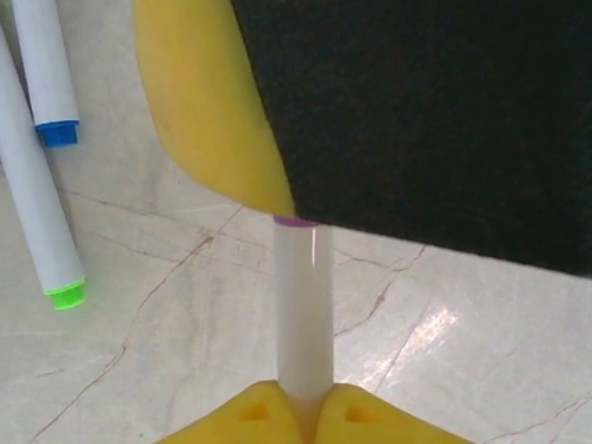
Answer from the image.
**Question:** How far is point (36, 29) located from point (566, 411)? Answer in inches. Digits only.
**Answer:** 7.7

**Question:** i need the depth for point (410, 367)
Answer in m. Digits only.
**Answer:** 0.166

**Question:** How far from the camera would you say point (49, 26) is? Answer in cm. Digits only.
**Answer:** 12.6

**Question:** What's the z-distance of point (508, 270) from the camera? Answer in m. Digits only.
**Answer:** 0.172

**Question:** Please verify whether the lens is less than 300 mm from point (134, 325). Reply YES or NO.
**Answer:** YES

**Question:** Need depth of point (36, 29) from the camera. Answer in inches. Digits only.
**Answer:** 4.9

